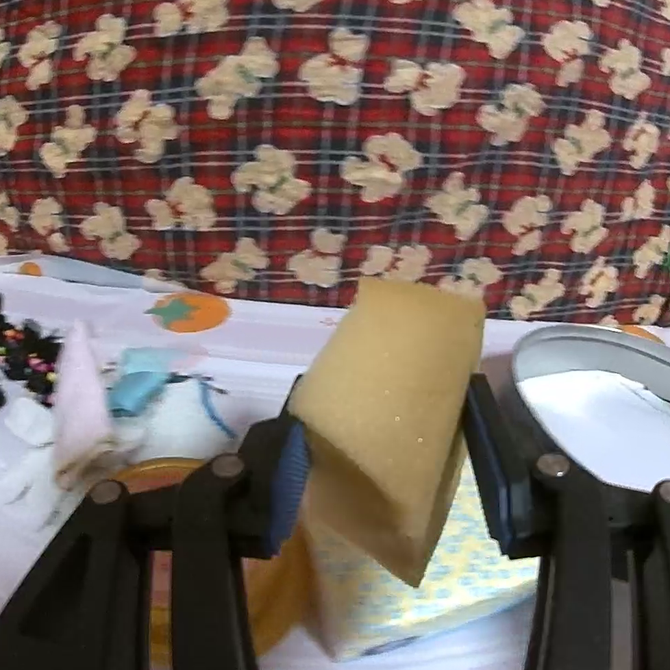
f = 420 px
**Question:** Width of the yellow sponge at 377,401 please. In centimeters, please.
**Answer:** 4.4 cm

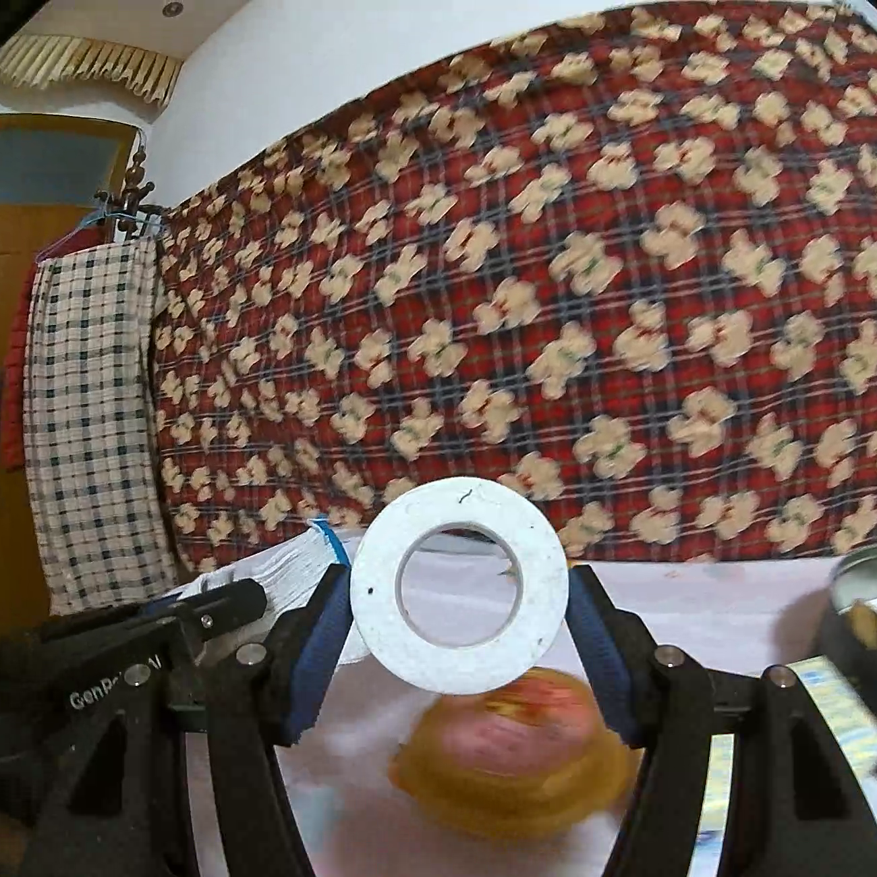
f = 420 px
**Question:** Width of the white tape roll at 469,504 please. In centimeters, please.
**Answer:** 6.1 cm

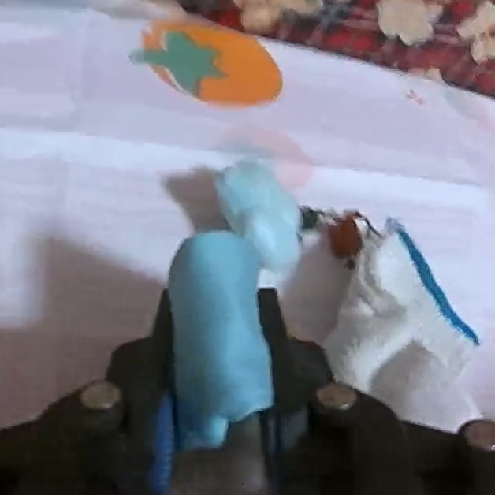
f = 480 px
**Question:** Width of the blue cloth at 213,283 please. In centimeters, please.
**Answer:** 1.6 cm

